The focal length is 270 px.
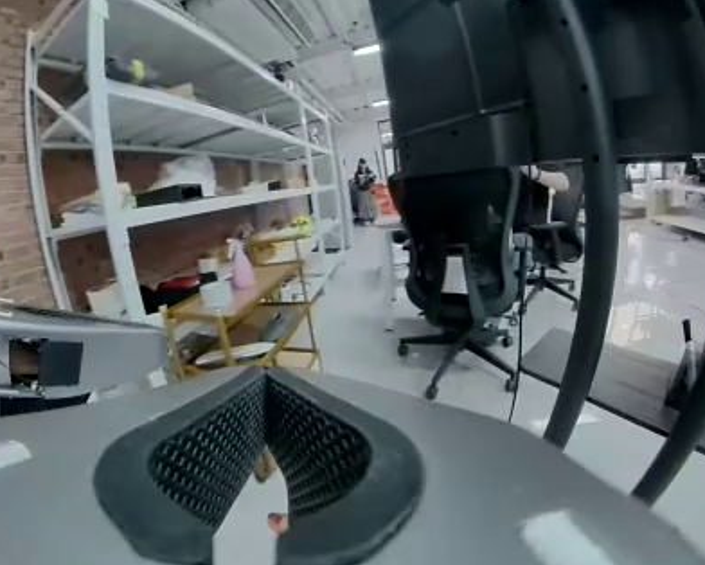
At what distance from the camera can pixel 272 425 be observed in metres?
0.105

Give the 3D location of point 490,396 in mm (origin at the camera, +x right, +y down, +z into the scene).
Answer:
(630, 518, 1231)

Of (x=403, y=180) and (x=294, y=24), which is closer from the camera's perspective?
(x=403, y=180)

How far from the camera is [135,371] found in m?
0.109

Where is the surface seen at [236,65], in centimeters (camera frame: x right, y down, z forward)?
(-61.1, -126.6, 116.5)

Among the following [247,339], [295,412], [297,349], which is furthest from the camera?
[297,349]

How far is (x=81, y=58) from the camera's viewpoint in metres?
0.521

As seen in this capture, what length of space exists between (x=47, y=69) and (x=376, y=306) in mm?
2471

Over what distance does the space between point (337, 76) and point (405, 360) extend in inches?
155.40

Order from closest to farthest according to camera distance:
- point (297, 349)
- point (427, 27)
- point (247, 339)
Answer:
1. point (427, 27)
2. point (247, 339)
3. point (297, 349)

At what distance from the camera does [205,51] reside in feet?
2.981

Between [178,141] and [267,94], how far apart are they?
95.9 centimetres

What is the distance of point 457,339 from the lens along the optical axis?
4.762 feet

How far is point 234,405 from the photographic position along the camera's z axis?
8.8 centimetres

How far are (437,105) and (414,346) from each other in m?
1.373

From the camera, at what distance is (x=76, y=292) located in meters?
0.711

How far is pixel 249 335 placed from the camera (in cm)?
104.6

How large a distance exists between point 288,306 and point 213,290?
524 mm

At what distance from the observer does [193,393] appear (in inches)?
3.14

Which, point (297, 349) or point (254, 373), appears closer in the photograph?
point (254, 373)

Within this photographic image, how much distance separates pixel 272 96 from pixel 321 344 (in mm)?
1970

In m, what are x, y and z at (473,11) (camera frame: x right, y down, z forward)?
(0.299, -0.522, 0.401)

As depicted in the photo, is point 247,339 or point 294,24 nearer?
point 247,339
